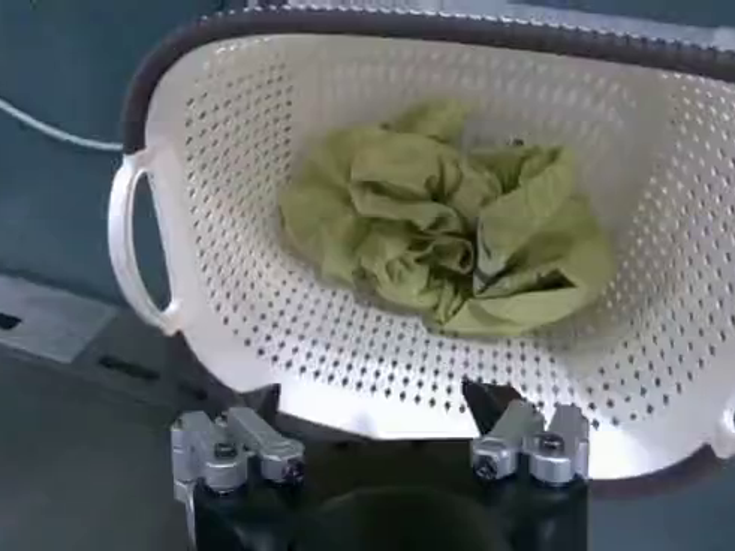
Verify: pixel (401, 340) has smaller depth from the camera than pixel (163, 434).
yes
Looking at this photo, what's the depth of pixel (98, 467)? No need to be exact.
about 51 centimeters
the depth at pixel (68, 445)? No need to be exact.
about 52 centimeters
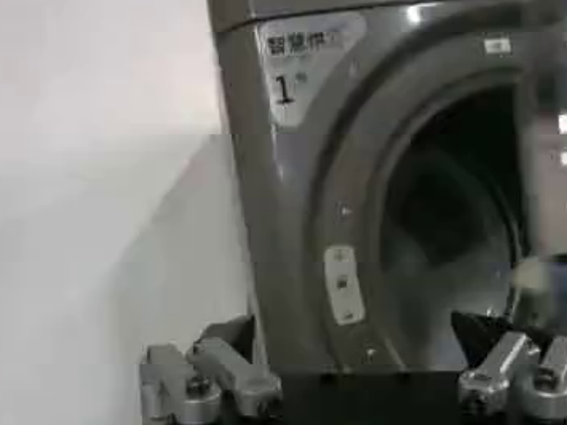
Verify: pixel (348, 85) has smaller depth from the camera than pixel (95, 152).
yes
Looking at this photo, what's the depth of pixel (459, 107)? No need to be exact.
about 61 centimeters
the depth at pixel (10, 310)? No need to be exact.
about 118 centimeters
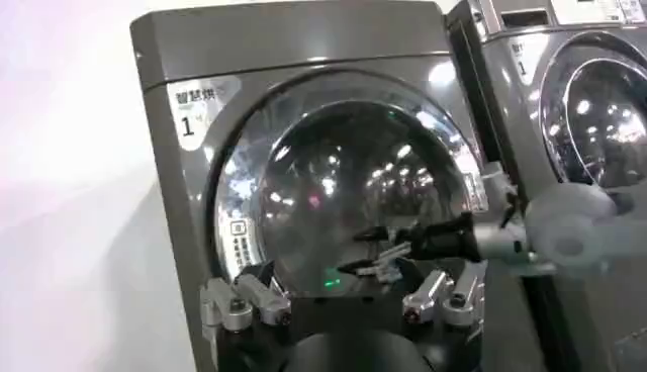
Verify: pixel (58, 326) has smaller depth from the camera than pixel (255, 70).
no
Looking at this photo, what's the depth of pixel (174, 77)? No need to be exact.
about 57 centimeters
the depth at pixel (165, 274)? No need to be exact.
about 114 centimeters
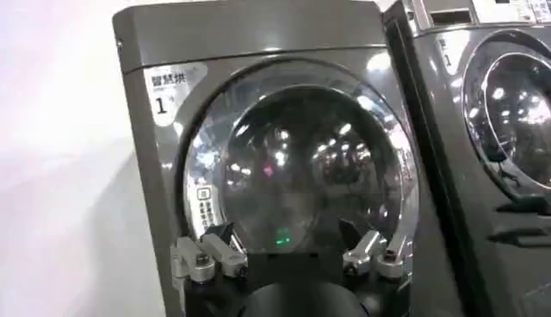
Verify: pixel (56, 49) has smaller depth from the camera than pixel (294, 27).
no
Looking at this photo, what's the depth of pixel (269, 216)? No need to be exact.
about 63 centimeters
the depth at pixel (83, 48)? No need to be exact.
about 117 centimeters
